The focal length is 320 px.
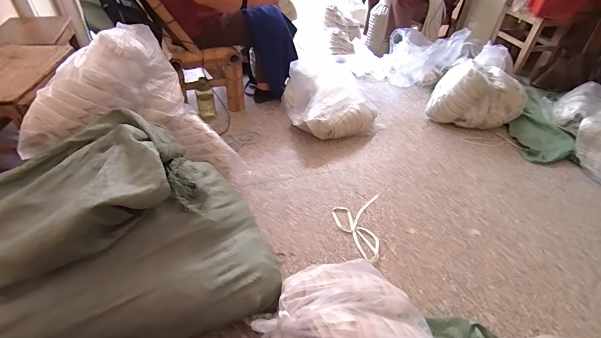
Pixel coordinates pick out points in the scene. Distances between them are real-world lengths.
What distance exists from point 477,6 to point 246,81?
176.3 centimetres

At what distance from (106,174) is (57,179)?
0.149m

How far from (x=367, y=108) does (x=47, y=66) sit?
3.980ft

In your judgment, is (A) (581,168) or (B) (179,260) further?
(A) (581,168)

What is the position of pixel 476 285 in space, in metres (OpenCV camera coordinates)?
(0.559, 0.370, 1.005)

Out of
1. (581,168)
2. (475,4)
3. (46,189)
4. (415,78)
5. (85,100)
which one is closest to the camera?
(46,189)

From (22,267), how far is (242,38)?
4.234 ft

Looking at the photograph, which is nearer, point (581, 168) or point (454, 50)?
point (581, 168)

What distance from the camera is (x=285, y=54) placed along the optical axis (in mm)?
1596

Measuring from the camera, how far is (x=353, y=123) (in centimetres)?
146.7

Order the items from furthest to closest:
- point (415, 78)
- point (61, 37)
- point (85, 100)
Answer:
1. point (415, 78)
2. point (61, 37)
3. point (85, 100)

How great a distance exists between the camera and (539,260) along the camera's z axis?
105.8 cm

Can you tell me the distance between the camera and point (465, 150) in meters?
1.467

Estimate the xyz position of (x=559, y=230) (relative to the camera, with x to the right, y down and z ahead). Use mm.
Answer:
(949, 226, 1160)

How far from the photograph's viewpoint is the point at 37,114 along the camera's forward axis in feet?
2.592

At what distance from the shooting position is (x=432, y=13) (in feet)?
6.507

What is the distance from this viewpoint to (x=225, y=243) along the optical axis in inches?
31.21

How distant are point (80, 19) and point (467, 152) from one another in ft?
6.351

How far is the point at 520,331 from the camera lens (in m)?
0.905

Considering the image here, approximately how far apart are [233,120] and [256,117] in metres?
0.111

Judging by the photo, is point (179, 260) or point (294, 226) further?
point (294, 226)

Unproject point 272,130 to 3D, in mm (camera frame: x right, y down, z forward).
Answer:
(-137, -185, 1524)

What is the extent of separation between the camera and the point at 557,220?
1.188 meters
